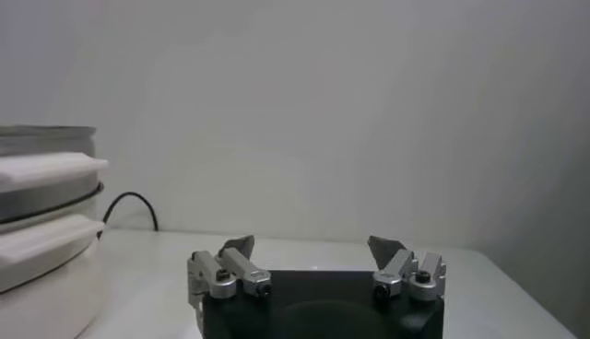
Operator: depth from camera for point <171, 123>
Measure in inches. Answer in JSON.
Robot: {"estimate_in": 23.5}
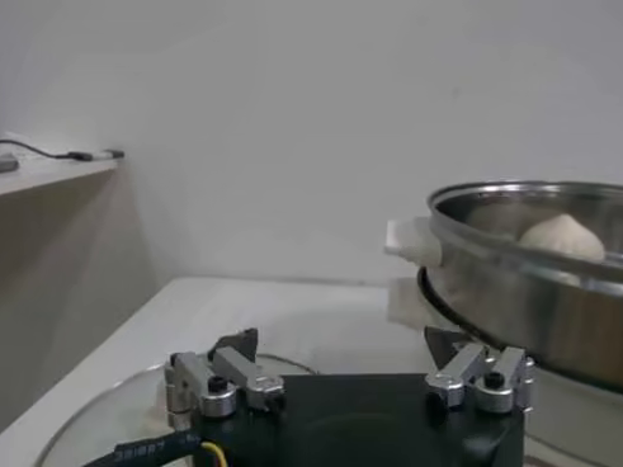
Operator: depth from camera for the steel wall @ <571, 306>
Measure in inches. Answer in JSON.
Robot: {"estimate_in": 8.9}
